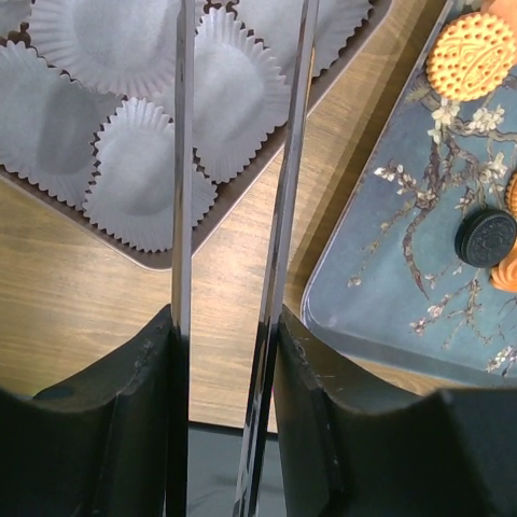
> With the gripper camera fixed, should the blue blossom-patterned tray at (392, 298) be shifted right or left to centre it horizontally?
Left
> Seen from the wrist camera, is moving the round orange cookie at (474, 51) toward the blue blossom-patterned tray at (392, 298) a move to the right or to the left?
Left
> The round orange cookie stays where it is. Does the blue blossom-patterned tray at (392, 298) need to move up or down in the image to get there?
Up
